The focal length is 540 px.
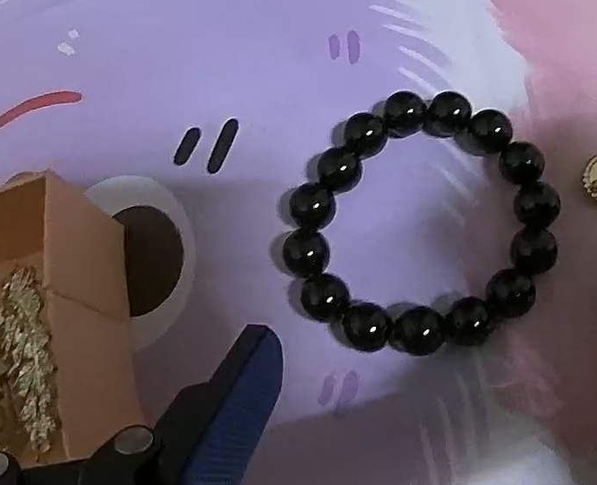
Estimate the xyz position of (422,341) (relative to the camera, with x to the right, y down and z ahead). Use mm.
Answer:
(35, 29, 151)

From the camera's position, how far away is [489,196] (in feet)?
0.557

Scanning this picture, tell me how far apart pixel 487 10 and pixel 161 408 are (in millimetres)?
194

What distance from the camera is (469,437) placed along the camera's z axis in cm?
14.9

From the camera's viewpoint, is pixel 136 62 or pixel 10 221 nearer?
pixel 10 221

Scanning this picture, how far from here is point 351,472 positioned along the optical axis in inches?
6.02

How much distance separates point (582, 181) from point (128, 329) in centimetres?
16.4

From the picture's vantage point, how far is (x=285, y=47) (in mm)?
204

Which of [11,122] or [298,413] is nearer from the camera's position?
[298,413]

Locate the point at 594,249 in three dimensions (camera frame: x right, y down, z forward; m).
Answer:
(0.097, 0.003, 0.158)

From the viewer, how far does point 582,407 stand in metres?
0.144

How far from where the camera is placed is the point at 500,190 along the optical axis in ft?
0.557

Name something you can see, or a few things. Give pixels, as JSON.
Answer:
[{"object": "black bead bracelet", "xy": [419, 221]}]

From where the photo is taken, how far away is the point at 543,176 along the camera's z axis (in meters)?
0.168

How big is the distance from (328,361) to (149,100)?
124 millimetres

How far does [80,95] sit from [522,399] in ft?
0.689

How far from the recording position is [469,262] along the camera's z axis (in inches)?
6.48

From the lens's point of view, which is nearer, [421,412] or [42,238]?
[421,412]
